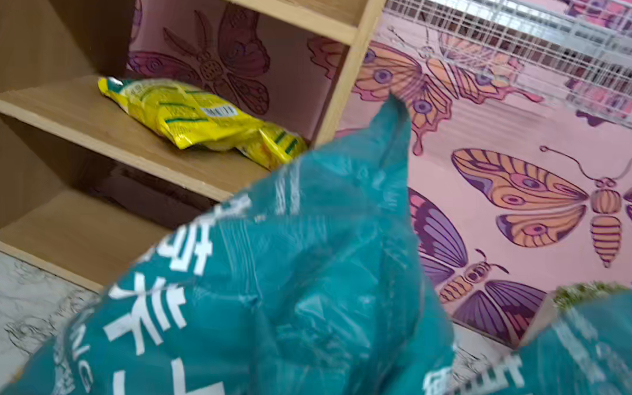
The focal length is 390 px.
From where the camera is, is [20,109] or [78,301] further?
[78,301]

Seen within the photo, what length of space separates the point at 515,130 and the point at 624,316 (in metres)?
0.48

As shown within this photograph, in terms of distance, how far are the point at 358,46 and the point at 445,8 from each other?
1.015 ft

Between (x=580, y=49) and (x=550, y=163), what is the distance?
0.487 ft

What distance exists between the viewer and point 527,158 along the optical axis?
0.60m

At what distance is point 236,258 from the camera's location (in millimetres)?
114

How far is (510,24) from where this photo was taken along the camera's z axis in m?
0.51

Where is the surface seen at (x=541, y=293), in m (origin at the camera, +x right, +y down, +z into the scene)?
(0.342, 0.141, 0.666)

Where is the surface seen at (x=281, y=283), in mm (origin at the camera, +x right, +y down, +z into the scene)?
(-11, 23, 112)

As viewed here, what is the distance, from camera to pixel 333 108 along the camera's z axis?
30.2cm

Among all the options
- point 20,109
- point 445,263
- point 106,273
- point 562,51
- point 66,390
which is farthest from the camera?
point 445,263

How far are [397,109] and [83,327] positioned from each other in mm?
140

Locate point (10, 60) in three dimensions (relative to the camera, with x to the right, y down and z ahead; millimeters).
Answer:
(-293, -123, 339)

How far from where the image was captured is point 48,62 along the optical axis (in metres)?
0.39

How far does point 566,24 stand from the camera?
512 mm

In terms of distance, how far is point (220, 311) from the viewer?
0.11 metres

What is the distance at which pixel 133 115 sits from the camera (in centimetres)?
39.7

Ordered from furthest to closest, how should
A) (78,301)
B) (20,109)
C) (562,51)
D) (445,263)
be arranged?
(445,263) > (562,51) > (78,301) > (20,109)

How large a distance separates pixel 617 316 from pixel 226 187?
0.27m

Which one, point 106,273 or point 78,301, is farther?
point 106,273

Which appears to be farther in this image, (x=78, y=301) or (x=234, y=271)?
(x=78, y=301)

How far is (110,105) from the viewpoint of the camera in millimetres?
412

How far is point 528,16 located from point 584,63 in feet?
0.33
